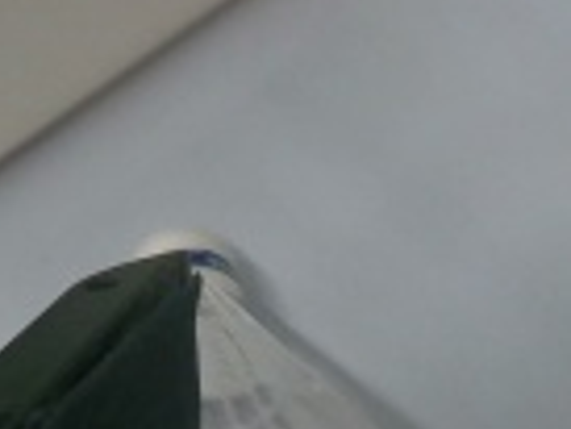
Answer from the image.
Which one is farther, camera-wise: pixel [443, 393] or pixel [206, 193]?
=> pixel [206, 193]
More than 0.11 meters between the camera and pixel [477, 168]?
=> yes
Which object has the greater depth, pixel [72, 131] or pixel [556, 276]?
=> pixel [72, 131]
